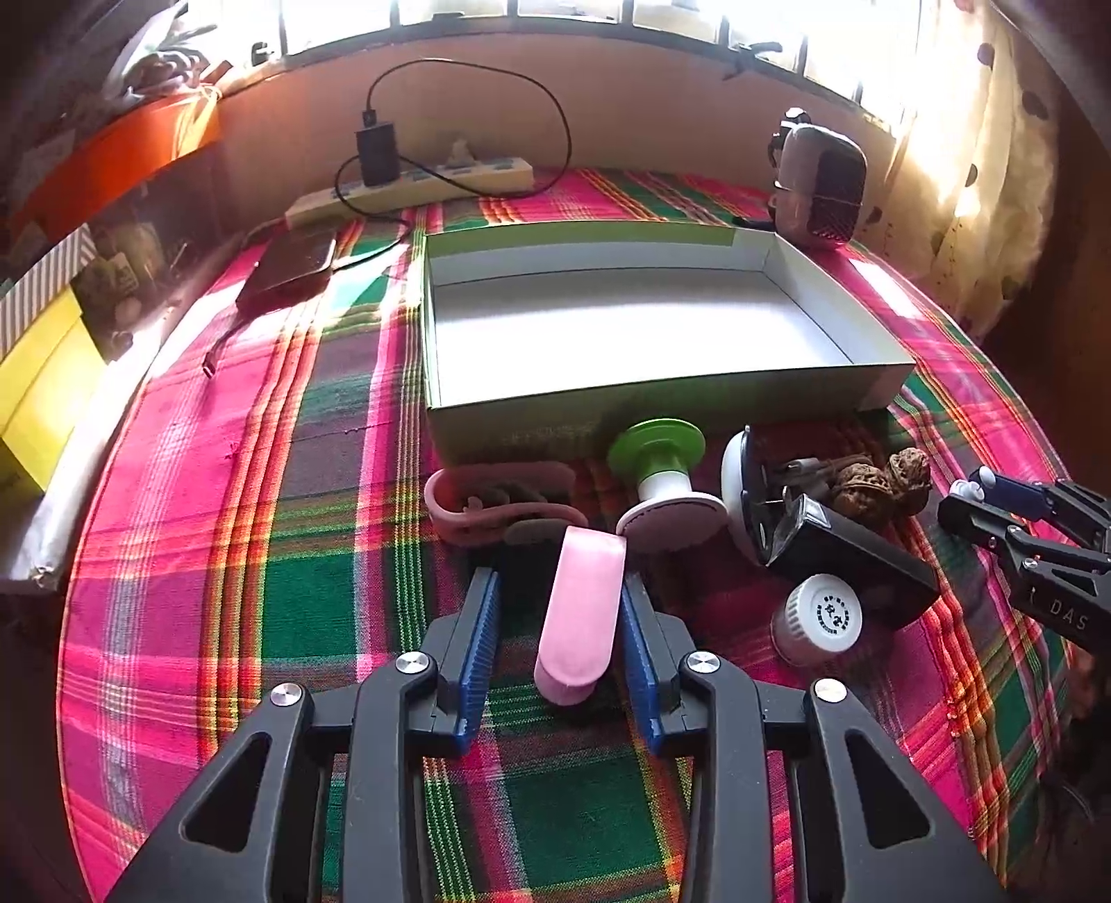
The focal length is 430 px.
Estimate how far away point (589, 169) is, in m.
0.447
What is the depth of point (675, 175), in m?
0.467
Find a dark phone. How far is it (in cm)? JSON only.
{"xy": [289, 268], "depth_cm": 24.0}
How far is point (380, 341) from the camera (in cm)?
20.2
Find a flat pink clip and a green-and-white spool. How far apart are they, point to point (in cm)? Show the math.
Flat pink clip: pixel (580, 612), depth ≈ 10.1 cm
Green-and-white spool: pixel (660, 473), depth ≈ 12.6 cm
Difference across the image ≈ 4.2 cm
Depth difference = 12.6 − 10.1 = 2.5 cm
Straight-line distance = √(difference across the image² + depth difference²) = √(4.2² + 2.5²) = 4.9 cm
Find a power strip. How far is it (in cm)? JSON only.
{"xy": [417, 185], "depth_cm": 33.0}
